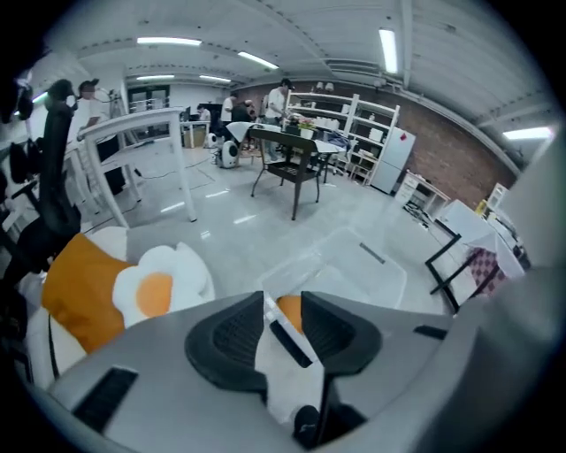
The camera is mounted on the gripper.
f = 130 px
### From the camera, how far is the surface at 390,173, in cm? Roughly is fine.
Approximately 258 centimeters.

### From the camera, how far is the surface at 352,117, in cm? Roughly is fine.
Approximately 255 centimeters.

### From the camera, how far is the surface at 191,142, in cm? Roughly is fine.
Approximately 316 centimeters.

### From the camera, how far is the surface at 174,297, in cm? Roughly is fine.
Approximately 28 centimeters.

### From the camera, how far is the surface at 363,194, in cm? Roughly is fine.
Approximately 230 centimeters.

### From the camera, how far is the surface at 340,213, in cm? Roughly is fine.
Approximately 149 centimeters.

